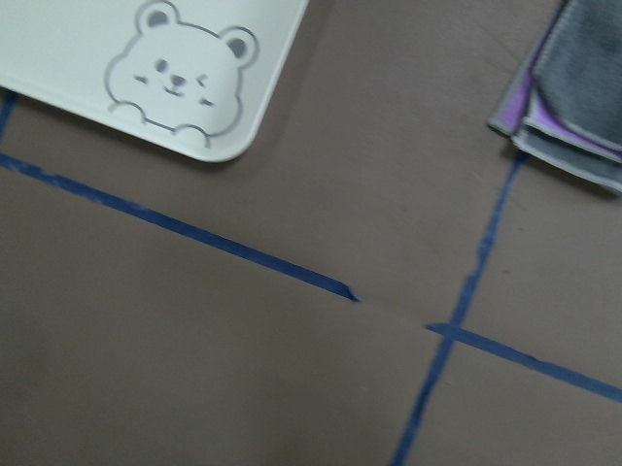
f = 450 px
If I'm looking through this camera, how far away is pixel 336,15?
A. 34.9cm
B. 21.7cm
A.
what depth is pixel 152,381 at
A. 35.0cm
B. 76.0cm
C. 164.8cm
A.
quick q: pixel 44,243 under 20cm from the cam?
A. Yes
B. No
B.
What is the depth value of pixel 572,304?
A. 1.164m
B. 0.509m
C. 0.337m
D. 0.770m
C.
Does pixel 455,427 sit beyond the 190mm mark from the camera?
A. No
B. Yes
B.
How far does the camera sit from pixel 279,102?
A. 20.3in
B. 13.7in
B.
